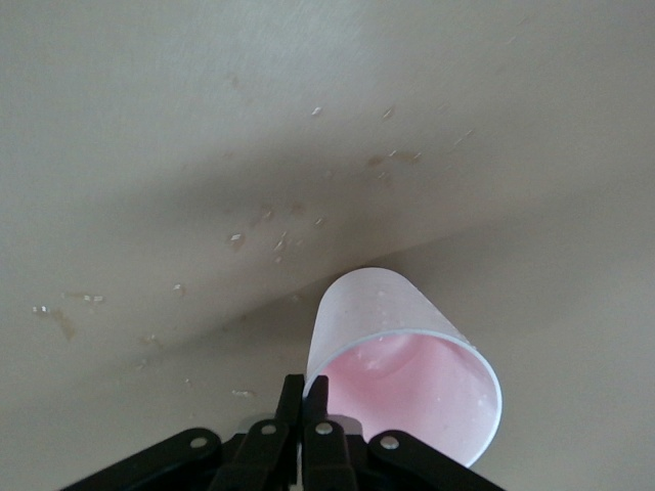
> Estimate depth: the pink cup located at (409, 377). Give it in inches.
8.3 in
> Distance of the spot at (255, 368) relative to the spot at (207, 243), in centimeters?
8.0 cm
